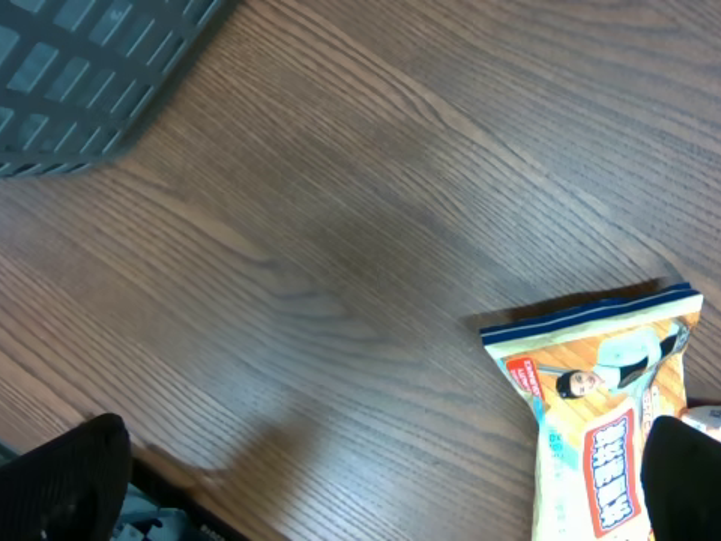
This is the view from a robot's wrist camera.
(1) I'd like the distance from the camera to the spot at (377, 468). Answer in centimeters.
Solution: Close to 37.2 cm.
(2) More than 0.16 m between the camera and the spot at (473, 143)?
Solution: Yes.
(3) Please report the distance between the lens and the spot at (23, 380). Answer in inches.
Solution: Around 16.1 in.
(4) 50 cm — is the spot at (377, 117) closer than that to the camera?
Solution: Yes.
